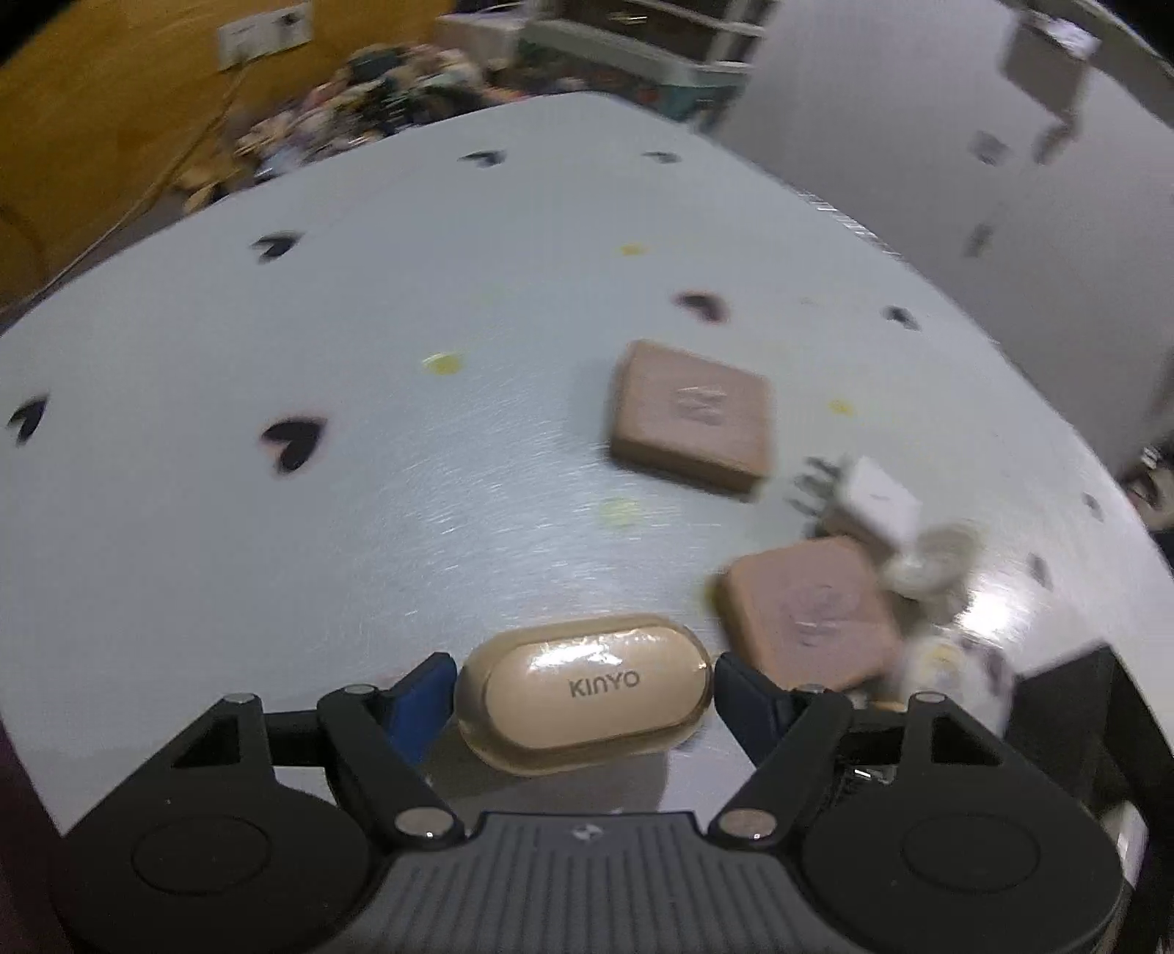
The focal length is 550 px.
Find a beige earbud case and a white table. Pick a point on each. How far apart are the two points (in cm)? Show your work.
Beige earbud case: at (584, 694), depth ≈ 13.6 cm
White table: at (367, 529), depth ≈ 20.4 cm
Offset across the image ≈ 9.5 cm
Depth offset = 20.4 - 13.6 = 6.8 cm
Straight-line distance = √(offset across the image² + depth offset²) = √(9.5² + 6.8²) = 11.7 cm
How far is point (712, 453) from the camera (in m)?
0.235
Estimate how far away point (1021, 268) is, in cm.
67.9
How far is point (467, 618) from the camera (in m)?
0.197
